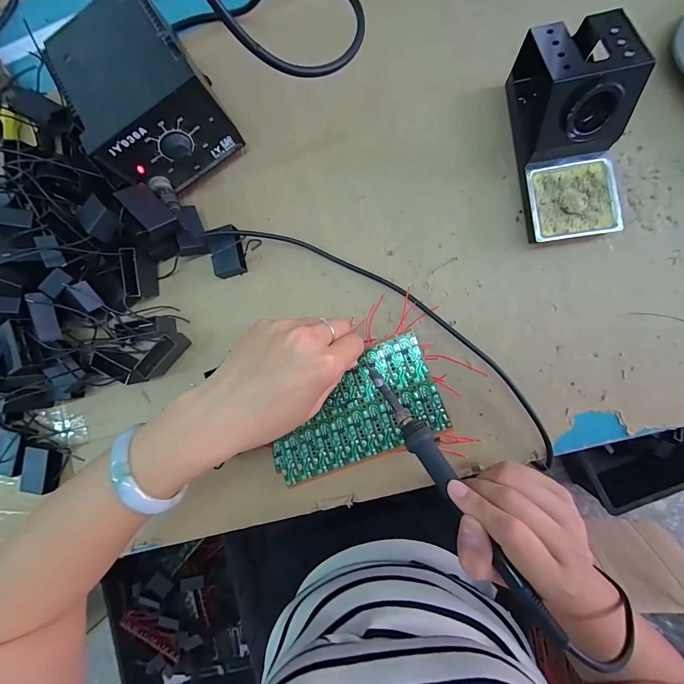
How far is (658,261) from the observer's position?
0.275m

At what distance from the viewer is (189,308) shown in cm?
34.7

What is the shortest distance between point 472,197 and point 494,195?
2.0 cm

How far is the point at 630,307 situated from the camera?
277 mm

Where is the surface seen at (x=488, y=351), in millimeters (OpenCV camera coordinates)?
(137, 8, 296)

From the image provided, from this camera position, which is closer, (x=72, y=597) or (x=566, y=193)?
(x=72, y=597)

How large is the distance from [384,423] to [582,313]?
0.206 meters

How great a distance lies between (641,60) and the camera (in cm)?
21.8

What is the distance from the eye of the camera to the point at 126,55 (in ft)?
0.873

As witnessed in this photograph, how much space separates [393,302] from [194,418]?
20.0cm

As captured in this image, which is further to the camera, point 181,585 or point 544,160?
point 181,585

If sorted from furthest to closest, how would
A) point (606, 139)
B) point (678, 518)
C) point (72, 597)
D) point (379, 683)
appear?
point (678, 518), point (606, 139), point (72, 597), point (379, 683)

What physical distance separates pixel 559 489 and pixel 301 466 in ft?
0.666

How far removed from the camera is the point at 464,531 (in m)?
0.202

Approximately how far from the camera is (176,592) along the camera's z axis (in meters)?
0.720

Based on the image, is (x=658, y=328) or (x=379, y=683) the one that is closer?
(x=379, y=683)

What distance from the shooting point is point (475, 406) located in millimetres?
297

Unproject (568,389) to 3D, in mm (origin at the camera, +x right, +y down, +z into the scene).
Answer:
(204, 43, 283)

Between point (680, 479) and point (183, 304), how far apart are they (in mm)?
1186

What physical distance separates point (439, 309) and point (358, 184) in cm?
15.4

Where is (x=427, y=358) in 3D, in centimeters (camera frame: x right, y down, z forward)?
(8.2, 1.6, 30.6)

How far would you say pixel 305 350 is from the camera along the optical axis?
0.201 m

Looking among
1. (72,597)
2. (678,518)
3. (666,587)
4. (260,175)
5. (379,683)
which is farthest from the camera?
(678,518)
